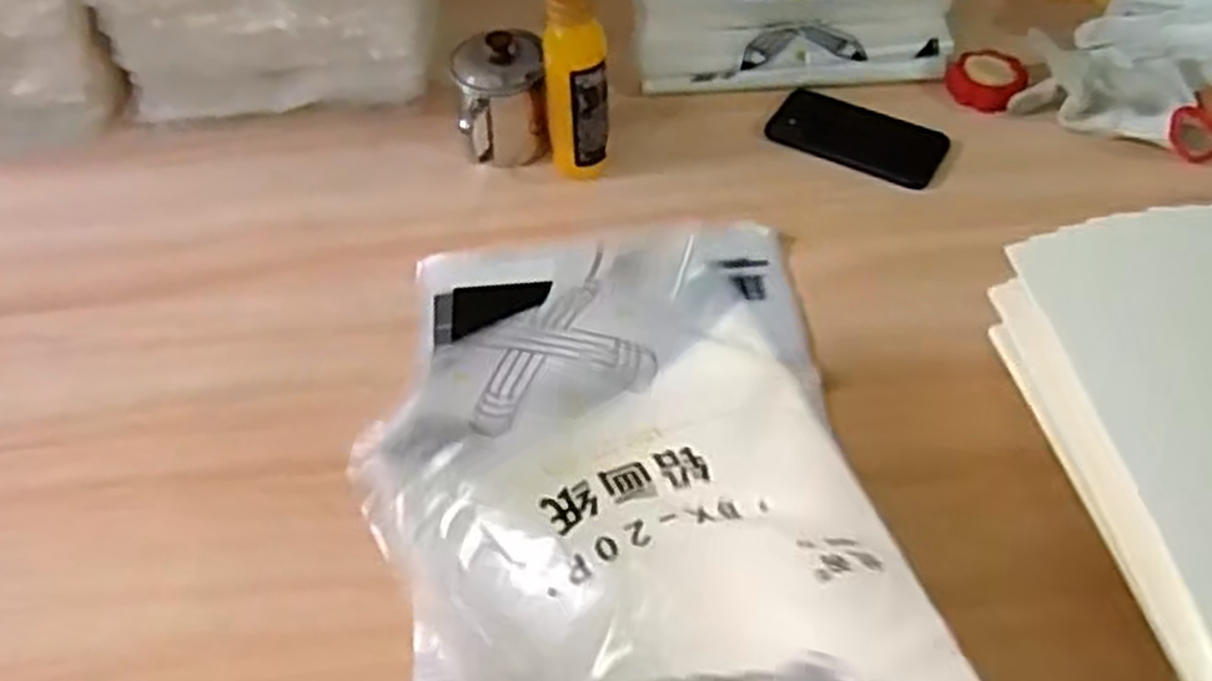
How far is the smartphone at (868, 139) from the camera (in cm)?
88.2
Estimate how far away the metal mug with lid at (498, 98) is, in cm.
86.8
